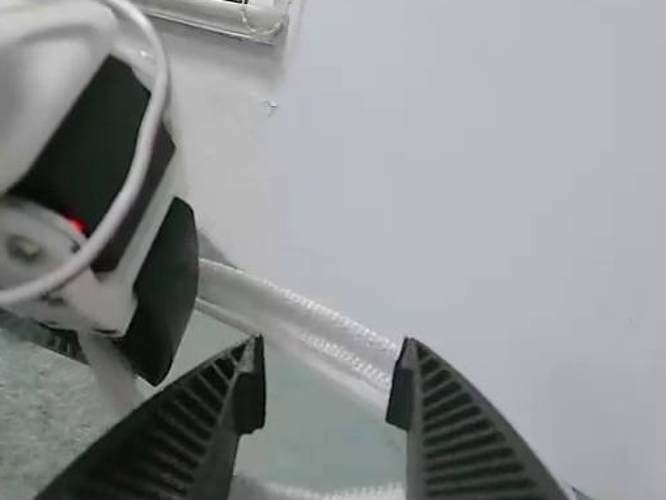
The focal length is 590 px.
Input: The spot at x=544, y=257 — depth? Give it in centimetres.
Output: 46.1 centimetres
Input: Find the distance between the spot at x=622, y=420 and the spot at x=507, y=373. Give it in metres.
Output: 0.089 metres
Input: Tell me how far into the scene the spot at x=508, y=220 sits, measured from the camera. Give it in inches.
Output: 18.7 inches
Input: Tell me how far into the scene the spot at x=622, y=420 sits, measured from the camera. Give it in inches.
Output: 17.5 inches
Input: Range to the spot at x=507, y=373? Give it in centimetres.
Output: 50.0 centimetres
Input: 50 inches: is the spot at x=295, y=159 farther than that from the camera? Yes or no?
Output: No
